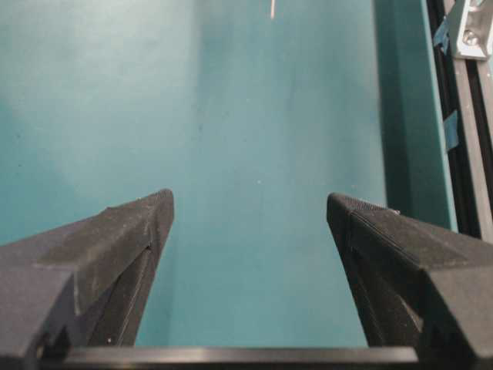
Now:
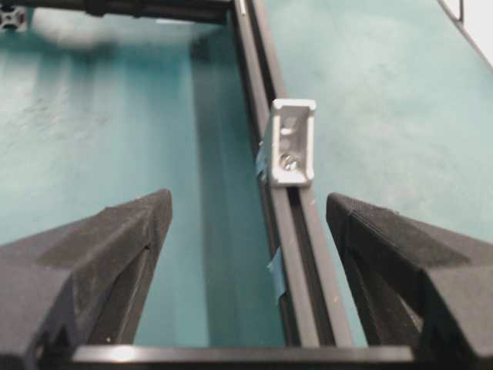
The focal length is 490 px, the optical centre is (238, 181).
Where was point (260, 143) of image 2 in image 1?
[443, 18]
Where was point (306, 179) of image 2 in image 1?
[485, 54]
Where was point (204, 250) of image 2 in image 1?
[381, 106]
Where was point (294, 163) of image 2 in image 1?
[475, 38]
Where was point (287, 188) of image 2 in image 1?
[466, 60]
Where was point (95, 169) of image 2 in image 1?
[290, 30]
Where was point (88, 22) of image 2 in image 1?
out of view
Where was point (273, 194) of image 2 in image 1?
[454, 64]
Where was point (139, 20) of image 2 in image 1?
out of view
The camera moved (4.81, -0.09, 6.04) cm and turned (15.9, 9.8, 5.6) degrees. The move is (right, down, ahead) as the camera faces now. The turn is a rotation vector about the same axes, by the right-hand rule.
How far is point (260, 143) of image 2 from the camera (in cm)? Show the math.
Same point in image 1: (443, 18)
Lens distortion: small
Without the rotation = (443, 18) rotated by (-15.9, -9.8, -5.6) degrees = (333, 151)
Shift in x = 333 - 260 = 73 px
Pixels from centre = 333 - 238 = 95 px
Depth = (focal length × move right - pixels from centre × move ahead) / shift = (490 × 4.81 - 95 × 6.04) / 73 = (2356.9 - 573.8) / 73 = 1783.1 / 73 = 24.4 cm
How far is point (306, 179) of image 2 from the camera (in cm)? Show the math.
Same point in image 1: (485, 54)
Lens distortion: small
Without the rotation = (485, 54) rotated by (-15.9, -9.8, -5.6) degrees = (375, 179)
Shift in x = 375 - 306 = 69 px
Pixels from centre = 375 - 238 = 137 px
Depth = (focal length × move right - pixels from centre × move ahead) / shift = (490 × 4.81 - 137 × 6.04) / 69 = (2356.9 - 827.48) / 69 = 1529.42 / 69 = 22.2 cm
